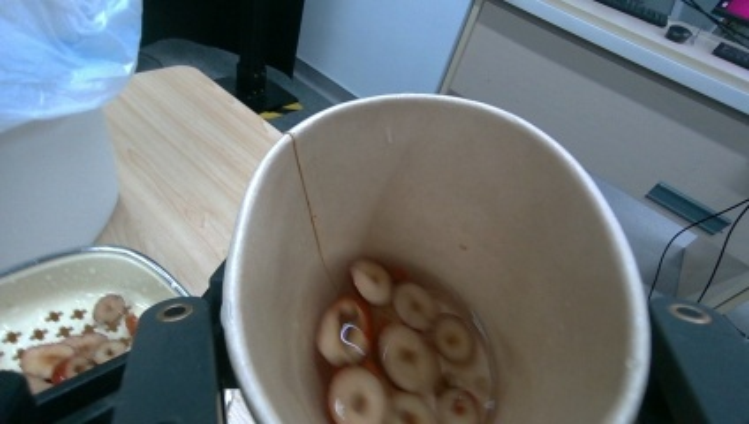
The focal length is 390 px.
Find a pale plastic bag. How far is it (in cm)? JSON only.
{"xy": [69, 39], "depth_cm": 23.8}
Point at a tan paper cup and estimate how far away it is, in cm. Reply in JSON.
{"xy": [417, 181], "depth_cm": 11.9}
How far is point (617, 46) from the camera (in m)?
1.08
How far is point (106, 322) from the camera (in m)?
0.21
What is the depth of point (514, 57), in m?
1.29
